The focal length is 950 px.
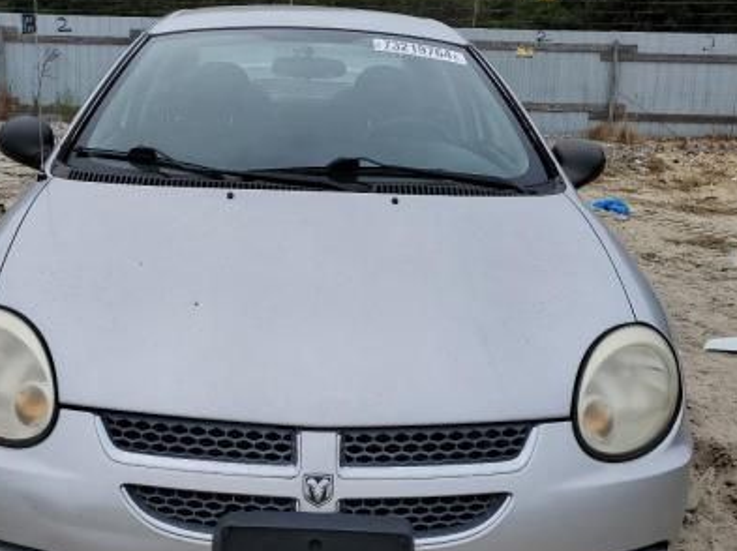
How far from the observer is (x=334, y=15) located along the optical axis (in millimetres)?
3695

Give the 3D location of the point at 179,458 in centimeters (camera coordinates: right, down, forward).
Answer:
(-36, 35, 180)

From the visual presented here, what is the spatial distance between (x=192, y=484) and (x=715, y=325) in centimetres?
428

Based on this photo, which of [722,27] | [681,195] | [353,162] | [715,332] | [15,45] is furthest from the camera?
[722,27]

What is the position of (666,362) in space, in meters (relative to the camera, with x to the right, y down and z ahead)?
(0.65, 0.19, 2.12)

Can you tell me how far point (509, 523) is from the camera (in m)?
1.85

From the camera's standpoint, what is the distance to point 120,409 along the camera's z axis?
1.82 meters

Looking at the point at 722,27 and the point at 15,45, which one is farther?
the point at 722,27

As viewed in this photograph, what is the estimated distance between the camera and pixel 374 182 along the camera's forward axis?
8.89ft

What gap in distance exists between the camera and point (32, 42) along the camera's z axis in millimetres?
16724

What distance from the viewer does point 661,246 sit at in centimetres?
757

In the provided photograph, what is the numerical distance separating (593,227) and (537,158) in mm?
482

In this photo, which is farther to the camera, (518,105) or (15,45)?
(15,45)

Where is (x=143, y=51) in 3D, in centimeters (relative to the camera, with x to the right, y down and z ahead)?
(-80, -79, 339)

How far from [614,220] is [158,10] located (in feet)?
62.5

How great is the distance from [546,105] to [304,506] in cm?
1635

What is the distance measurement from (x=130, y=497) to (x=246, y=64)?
1.91 metres

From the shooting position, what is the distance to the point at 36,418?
1853 millimetres

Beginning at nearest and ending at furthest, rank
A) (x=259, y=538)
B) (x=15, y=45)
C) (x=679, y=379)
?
(x=259, y=538)
(x=679, y=379)
(x=15, y=45)

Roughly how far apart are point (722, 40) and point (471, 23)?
7665mm

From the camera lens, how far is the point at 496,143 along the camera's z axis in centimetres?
308

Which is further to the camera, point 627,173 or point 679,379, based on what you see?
point 627,173

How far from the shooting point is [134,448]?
5.97 ft
